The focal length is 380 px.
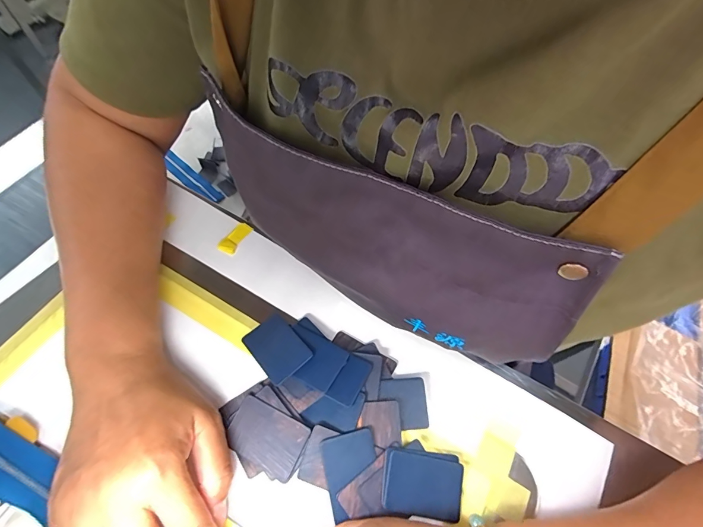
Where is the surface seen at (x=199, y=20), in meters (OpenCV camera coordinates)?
(-0.089, -0.142, 0.224)

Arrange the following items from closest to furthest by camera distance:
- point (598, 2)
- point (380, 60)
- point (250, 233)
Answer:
1. point (598, 2)
2. point (380, 60)
3. point (250, 233)

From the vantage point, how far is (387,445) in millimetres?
259

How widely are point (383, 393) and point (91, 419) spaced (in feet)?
0.61

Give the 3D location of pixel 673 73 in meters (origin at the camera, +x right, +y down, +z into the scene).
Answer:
(0.118, -0.069, 0.140)

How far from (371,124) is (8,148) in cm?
84.7

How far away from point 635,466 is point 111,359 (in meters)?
0.40

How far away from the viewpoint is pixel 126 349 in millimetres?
249

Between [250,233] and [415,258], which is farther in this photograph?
[250,233]

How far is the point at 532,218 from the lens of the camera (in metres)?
0.18

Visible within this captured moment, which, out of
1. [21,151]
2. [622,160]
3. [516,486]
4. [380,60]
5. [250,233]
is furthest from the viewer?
[21,151]

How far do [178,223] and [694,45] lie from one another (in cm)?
35.7

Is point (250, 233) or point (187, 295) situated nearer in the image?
point (187, 295)

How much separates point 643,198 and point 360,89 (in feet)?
0.45

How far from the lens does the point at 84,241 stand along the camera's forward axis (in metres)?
0.27

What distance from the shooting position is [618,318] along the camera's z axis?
19.6cm

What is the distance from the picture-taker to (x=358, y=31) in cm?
17.6

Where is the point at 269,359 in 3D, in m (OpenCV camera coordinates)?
(-0.061, 0.071, 0.284)

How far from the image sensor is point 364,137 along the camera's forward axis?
0.20 metres

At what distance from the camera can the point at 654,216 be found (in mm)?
162

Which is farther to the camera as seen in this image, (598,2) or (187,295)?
(187,295)

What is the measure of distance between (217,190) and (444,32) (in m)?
0.62

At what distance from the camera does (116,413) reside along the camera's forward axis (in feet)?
0.74
